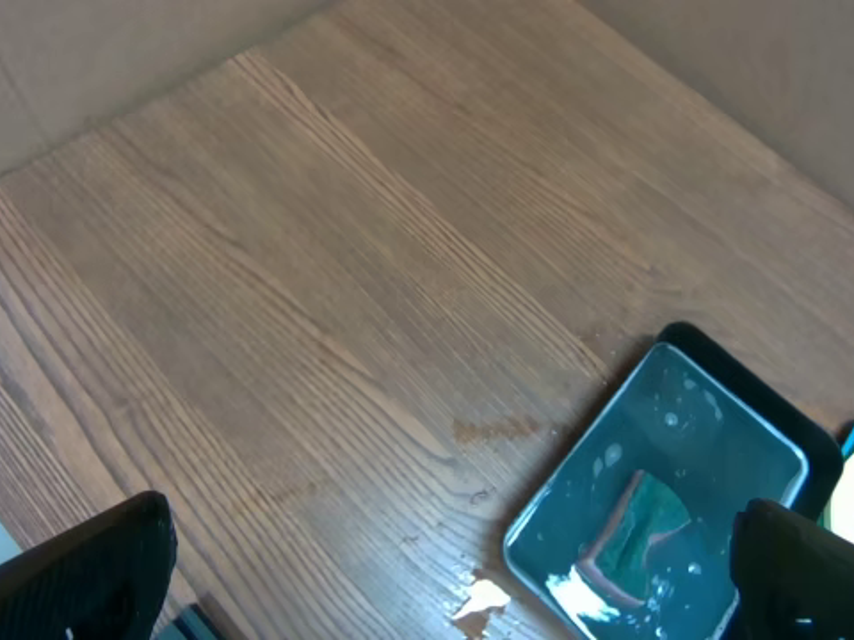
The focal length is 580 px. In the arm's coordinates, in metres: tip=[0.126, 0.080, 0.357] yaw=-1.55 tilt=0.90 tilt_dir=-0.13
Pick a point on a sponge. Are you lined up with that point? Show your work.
Sponge: pixel (632, 532)
Spot straight below the gripper: (360, 569)
Offset right in the picture: about 0.212 m
Offset up in the picture: about 0.031 m
Picture right, in the arm's axes = (cos(yaw), sin(yaw)) = (cos(-1.55), sin(-1.55)) = (0.021, -1.000)
Picture up, in the arm's axes = (-sin(yaw), cos(yaw)) = (1.000, 0.021)
Move = offset right * picture right + offset up * picture up = 0.212 * (0.021, -1.000) + 0.031 * (1.000, 0.021) = (0.035, -0.211) m
Goal = tip + move = (0.126, 0.080) + (0.035, -0.211) = (0.161, -0.131) m
Length of the move = sqrt(0.035^2 + (-0.211)^2) = 0.214 m
Lined up (within 0.02 m)? 0.214 >= 0.02, so no
